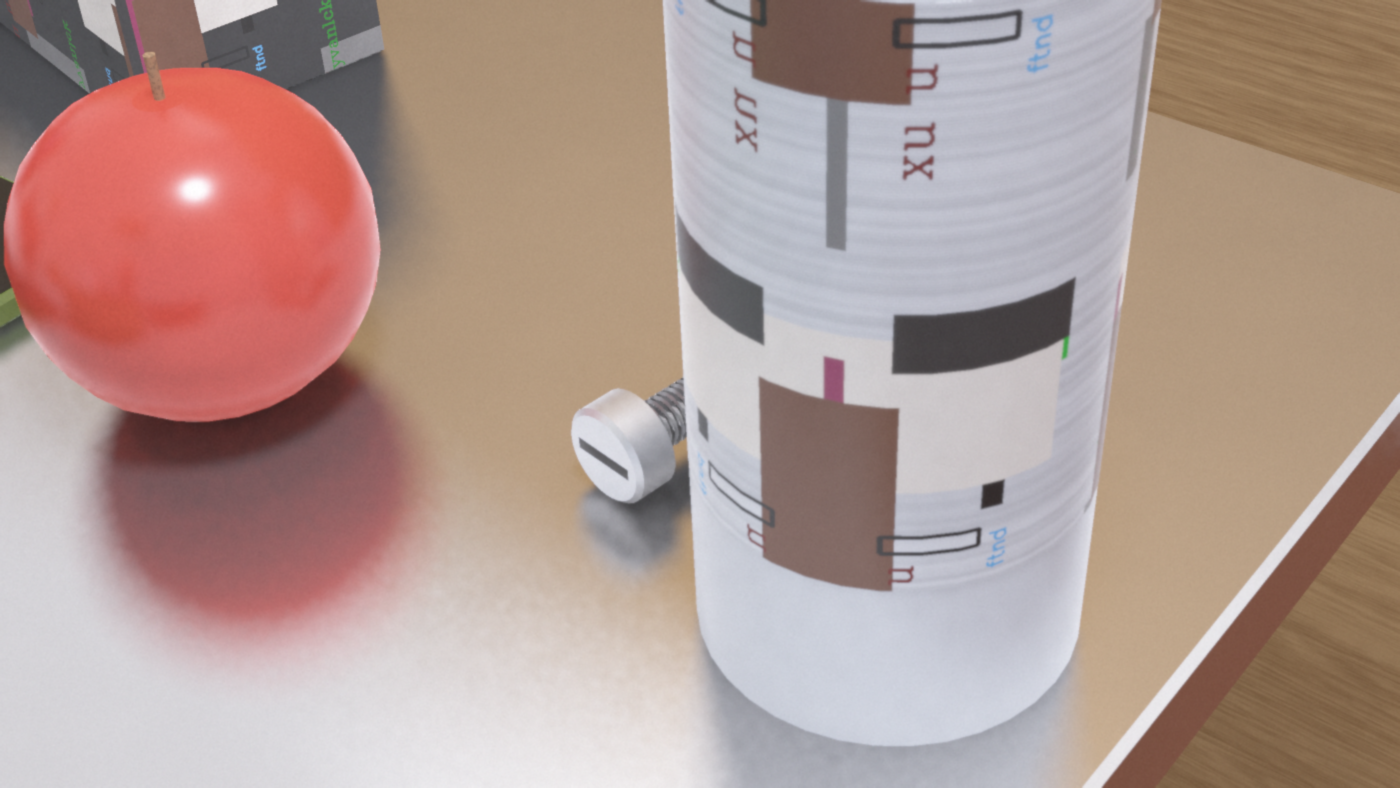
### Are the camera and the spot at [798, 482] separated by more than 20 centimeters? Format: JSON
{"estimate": true}

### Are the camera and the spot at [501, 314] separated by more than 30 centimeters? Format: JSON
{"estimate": true}

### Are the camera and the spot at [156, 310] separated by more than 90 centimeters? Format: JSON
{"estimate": false}

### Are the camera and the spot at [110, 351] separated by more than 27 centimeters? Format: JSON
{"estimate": true}

